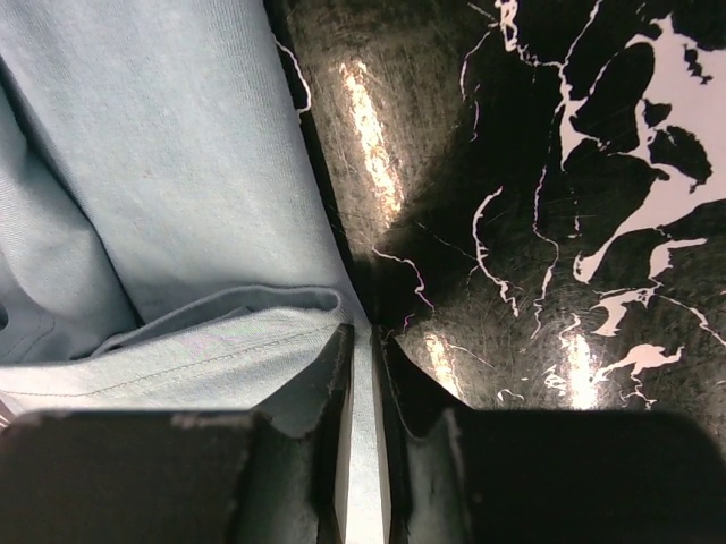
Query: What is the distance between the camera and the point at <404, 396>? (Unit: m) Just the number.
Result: 0.091
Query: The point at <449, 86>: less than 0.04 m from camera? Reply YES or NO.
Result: NO
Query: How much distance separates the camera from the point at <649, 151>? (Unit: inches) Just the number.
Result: 3.6
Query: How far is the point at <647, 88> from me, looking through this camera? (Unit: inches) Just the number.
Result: 3.3
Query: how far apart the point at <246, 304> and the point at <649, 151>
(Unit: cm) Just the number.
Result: 12.0
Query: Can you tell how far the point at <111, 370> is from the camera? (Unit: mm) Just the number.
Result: 154
